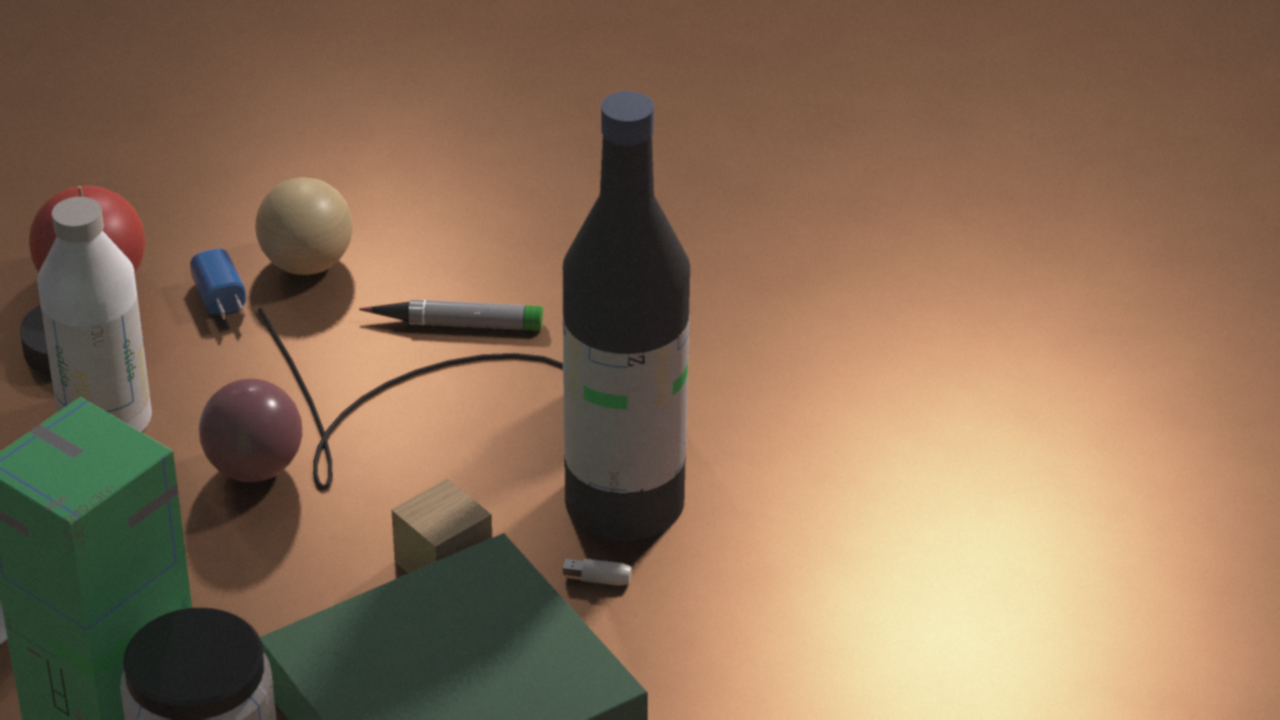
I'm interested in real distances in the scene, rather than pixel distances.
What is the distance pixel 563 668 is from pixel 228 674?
22.3cm

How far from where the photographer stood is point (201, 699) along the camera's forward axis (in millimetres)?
1548

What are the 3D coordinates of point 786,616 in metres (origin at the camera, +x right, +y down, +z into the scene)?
(0.089, 0.155, 1.794)

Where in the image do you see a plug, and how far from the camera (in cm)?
(218,282), 200.2 cm

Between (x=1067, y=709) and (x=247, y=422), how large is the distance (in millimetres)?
531

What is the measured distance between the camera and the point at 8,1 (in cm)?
231.6

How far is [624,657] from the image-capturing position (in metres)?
1.766

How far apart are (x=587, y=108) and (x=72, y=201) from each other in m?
0.495

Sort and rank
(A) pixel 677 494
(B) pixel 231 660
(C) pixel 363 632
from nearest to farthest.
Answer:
(B) pixel 231 660
(C) pixel 363 632
(A) pixel 677 494

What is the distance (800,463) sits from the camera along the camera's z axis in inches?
74.91

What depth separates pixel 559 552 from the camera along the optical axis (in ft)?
6.025

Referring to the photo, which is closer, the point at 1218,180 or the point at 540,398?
the point at 540,398

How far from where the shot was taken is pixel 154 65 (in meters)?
2.249

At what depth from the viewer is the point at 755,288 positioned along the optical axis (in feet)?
6.703

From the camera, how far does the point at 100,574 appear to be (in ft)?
5.149

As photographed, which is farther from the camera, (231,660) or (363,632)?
(363,632)

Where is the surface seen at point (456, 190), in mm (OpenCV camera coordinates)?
(-132, -122, 2128)

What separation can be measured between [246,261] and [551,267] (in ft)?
0.696
